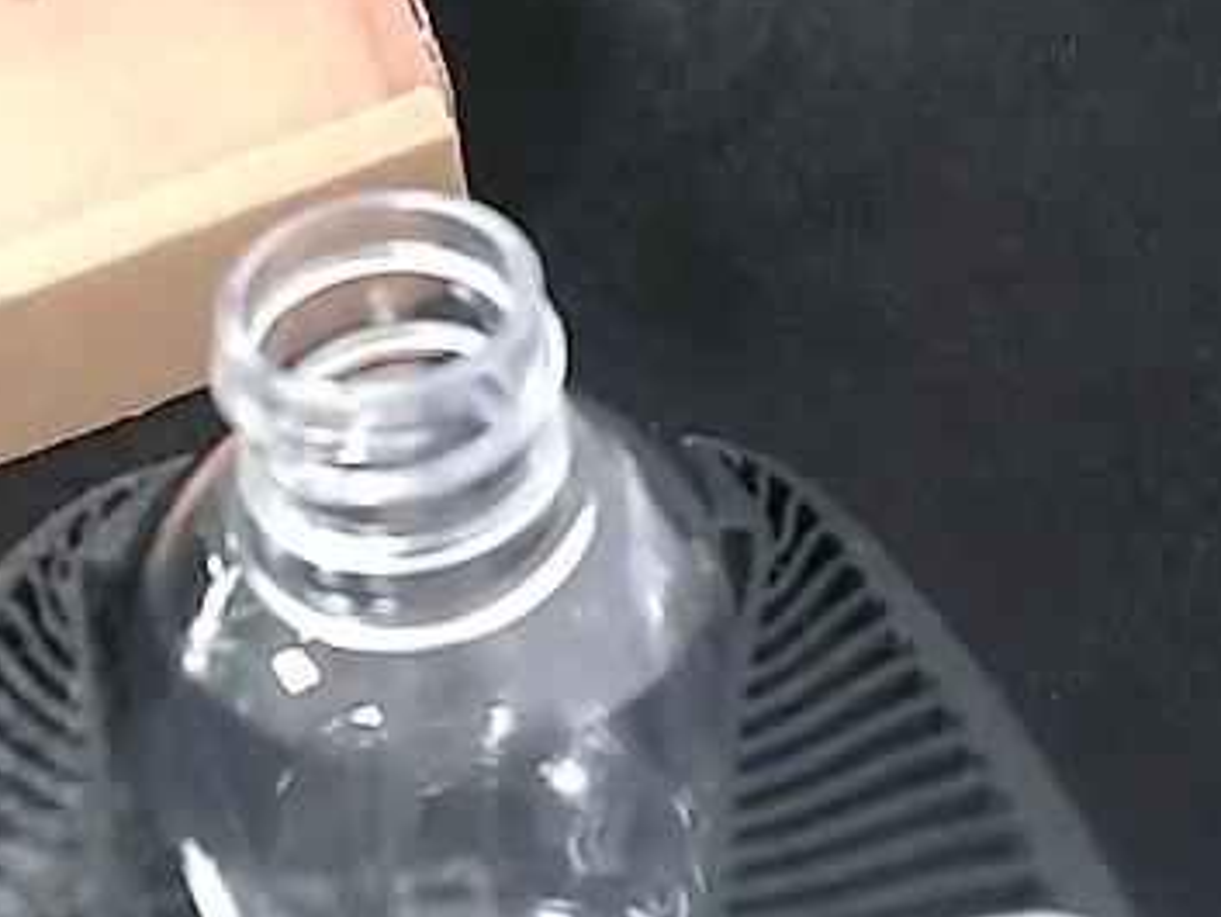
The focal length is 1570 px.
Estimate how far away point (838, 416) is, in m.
0.224
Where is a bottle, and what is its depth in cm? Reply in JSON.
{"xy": [437, 607], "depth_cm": 10.4}
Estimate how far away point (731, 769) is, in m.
0.096
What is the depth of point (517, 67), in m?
0.244
